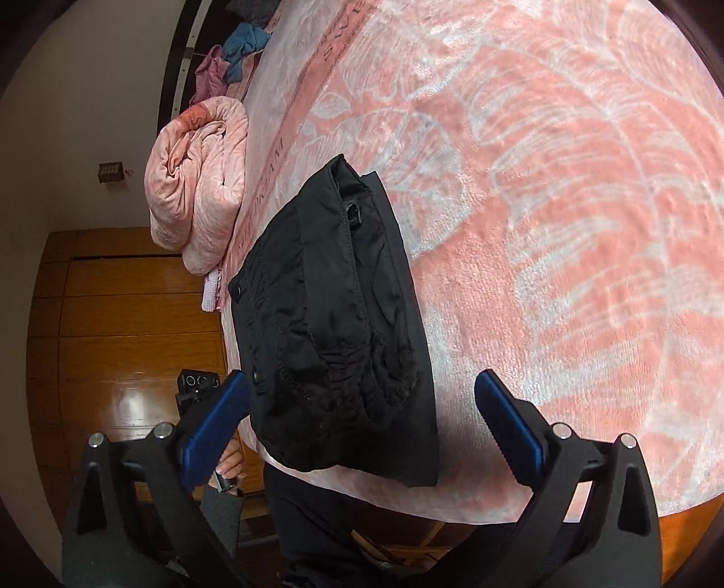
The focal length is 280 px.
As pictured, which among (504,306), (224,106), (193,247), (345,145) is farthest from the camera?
(193,247)

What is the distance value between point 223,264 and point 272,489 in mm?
915

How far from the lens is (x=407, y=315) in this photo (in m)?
0.16

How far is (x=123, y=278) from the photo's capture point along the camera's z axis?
183.9 cm

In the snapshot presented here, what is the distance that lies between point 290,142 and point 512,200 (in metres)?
0.39

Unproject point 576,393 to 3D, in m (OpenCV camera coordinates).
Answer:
(0.091, 0.042, 0.088)

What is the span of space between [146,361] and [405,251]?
243.2 cm

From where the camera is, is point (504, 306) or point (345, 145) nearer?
point (504, 306)

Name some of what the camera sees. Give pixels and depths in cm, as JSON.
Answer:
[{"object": "wooden wardrobe", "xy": [127, 326], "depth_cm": 172.6}, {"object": "rolled pink blanket", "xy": [199, 181], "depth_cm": 74.2}]

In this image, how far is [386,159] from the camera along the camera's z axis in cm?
19.9

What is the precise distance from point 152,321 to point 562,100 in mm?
2624

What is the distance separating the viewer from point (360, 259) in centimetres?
17.8

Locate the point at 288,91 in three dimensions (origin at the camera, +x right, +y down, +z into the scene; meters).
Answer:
(-0.148, -0.403, 0.426)

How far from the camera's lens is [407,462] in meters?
0.15

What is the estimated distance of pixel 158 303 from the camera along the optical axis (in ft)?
6.42

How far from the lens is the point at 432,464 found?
0.460ft

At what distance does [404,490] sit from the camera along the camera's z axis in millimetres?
174

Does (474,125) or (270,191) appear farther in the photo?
(270,191)
